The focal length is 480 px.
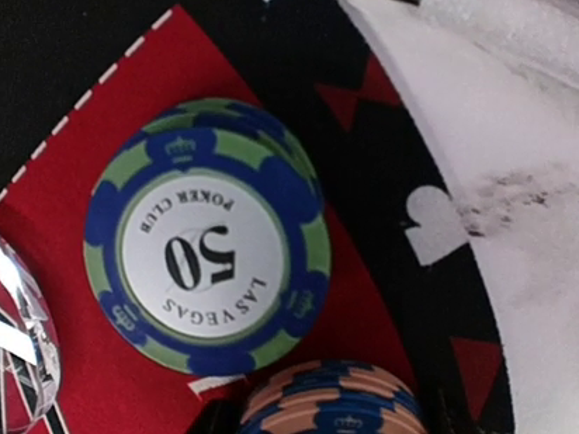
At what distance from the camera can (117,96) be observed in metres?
0.090

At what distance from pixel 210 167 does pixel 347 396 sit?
45mm

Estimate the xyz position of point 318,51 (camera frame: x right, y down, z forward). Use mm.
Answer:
(5, -30, 86)

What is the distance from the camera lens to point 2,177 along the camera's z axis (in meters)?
0.096

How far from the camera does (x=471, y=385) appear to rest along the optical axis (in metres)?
0.095

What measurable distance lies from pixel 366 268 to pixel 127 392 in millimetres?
60

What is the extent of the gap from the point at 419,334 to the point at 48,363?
3.21 inches

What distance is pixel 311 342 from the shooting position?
95 mm

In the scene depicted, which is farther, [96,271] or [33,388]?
[33,388]

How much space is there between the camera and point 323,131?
0.290 ft

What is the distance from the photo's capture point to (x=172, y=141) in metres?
0.070

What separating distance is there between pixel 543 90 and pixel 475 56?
1.6cm

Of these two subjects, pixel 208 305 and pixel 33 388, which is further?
pixel 33 388

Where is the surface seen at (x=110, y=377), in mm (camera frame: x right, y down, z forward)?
(-41, 37, 101)

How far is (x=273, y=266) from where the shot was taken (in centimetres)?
7.2

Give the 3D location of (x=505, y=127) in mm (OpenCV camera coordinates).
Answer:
(42, -17, 87)

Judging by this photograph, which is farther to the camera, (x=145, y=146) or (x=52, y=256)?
(x=52, y=256)

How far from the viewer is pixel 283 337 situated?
74 millimetres

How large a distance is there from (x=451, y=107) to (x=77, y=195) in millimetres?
77

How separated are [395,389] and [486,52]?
6.7 cm

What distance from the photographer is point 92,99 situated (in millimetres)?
91
